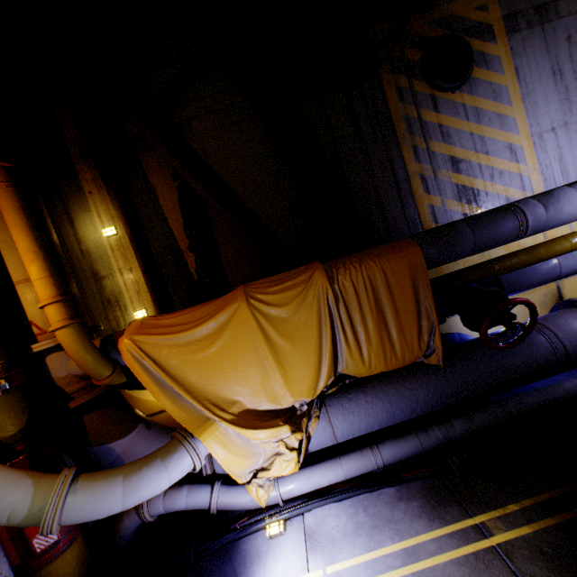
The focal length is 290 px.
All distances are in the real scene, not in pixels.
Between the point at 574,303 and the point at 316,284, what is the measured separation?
3.60m

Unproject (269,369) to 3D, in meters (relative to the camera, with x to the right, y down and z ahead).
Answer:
(-0.23, 0.96, 3.44)

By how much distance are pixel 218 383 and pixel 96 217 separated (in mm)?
3326

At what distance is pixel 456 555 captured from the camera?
7.44 feet

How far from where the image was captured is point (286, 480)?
127 inches

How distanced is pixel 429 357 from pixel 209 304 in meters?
2.84

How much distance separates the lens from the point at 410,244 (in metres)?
3.51

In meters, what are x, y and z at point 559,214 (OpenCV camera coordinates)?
(3.32, -0.91, 3.53)

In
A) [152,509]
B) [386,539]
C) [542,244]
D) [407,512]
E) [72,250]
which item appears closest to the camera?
[386,539]

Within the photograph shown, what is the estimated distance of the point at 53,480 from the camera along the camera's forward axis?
2.42 m

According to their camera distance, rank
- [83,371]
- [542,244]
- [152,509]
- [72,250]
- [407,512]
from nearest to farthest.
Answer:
[407,512], [152,509], [83,371], [542,244], [72,250]

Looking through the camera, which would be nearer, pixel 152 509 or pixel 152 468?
pixel 152 468

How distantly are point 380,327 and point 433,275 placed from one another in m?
1.89

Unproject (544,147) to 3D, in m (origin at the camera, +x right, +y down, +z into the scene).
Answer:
(4.14, -2.29, 4.68)

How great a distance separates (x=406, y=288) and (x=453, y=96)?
3432 mm

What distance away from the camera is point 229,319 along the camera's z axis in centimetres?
340

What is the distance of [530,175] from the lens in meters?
4.70

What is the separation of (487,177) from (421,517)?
15.9ft

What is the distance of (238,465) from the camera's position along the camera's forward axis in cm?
322

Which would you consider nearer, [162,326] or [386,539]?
[386,539]

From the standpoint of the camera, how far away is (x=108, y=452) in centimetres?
350

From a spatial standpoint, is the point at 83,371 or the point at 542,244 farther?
the point at 542,244

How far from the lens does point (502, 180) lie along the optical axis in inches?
185
